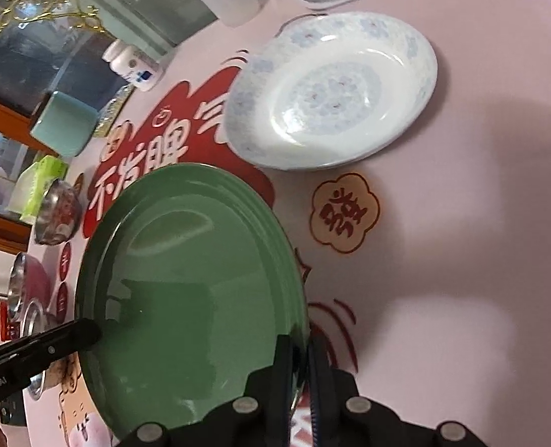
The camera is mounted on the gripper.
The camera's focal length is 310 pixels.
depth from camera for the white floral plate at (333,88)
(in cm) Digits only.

23.9

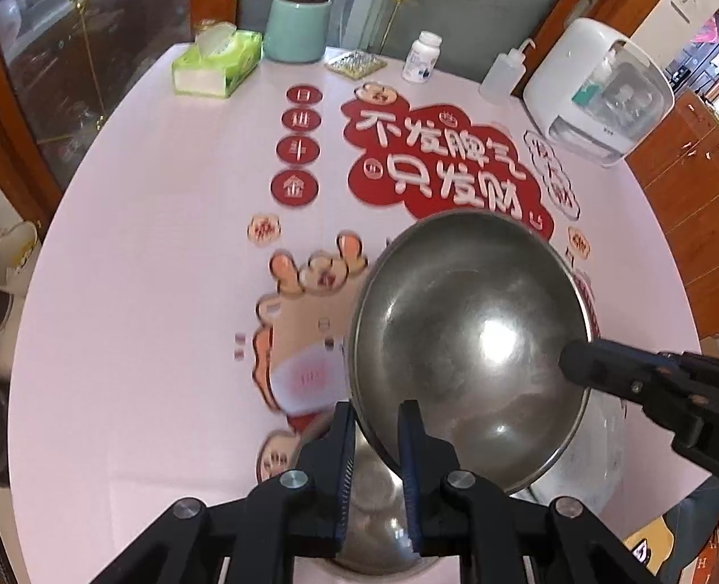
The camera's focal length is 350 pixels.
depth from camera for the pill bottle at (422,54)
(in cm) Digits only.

51.0

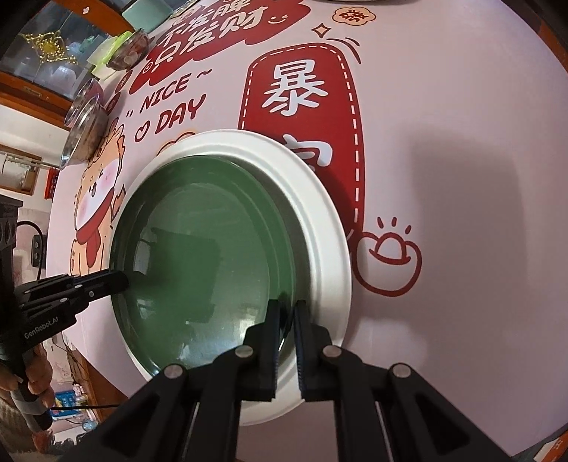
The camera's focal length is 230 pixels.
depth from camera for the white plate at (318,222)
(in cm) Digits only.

12.0

